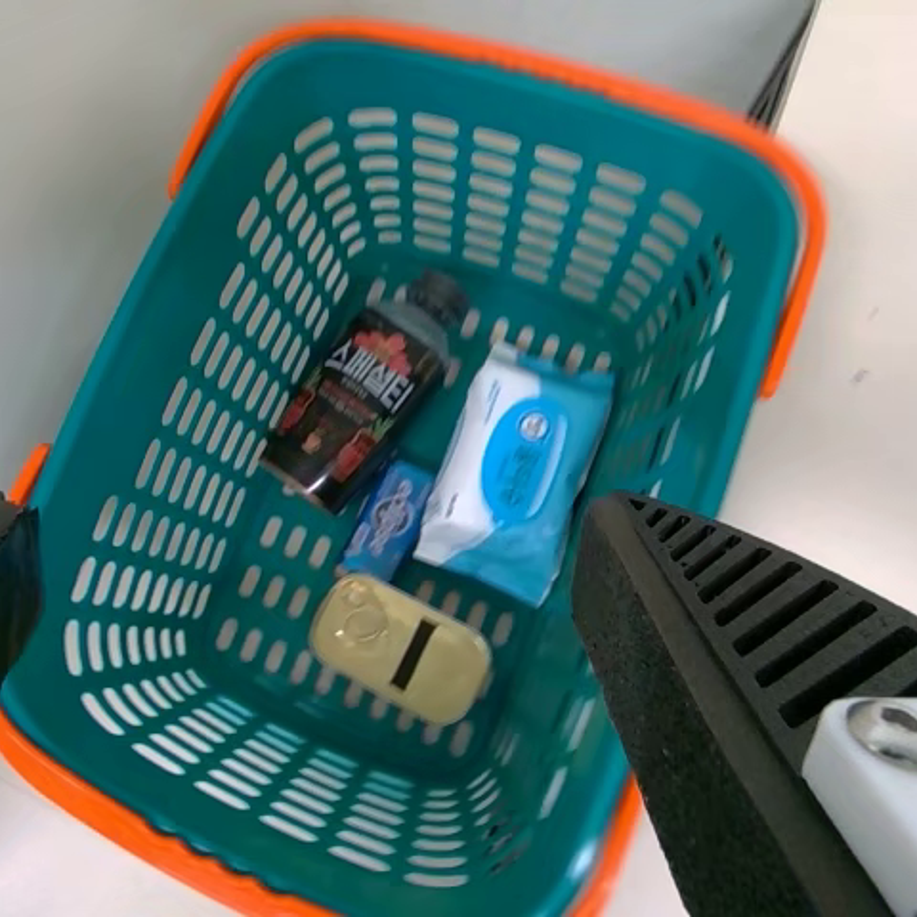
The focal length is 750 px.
Tell me if the bottle located at [344, 415] would slide into a 5 in opening without touching the sides. yes
What size is the bottle located at [344, 415] along its longest edge? Reply in plain English. The overall length of the bottle located at [344, 415] works out to 6.4 in.
So how far away from us is the bottle located at [344, 415] in this picture? Reply in plain English. In camera coordinates, the bottle located at [344, 415] has a depth of 17.5 in.
